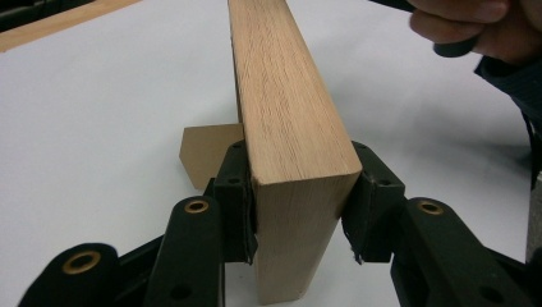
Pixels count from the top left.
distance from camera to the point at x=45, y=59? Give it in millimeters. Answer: 299 millimeters
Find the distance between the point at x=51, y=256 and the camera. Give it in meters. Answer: 0.167 meters
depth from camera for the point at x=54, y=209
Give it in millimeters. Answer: 187 millimeters
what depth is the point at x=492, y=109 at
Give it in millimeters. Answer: 278 millimeters
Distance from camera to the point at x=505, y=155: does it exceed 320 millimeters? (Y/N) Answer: N
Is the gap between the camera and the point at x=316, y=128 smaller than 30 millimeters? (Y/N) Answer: N
